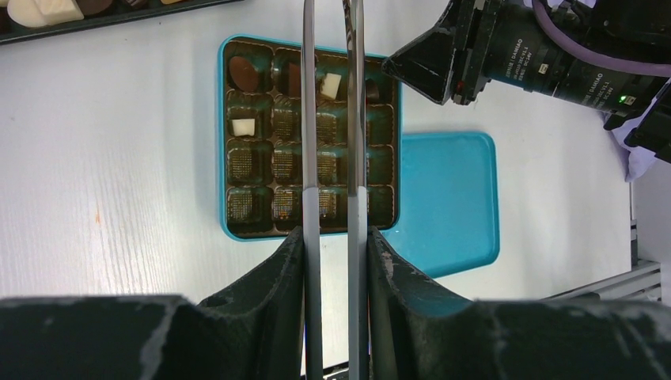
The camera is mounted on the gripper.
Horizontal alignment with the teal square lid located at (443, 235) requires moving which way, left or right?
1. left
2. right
2.
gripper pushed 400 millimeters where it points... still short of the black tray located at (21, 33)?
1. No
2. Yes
1.
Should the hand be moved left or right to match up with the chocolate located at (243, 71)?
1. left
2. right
1.
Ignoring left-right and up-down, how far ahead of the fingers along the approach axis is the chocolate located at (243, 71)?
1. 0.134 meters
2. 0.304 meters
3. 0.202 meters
3.
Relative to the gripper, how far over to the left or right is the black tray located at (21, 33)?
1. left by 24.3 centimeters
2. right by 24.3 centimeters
1.
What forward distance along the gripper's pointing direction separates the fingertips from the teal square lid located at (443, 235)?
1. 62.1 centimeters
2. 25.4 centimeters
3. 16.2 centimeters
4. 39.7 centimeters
3.
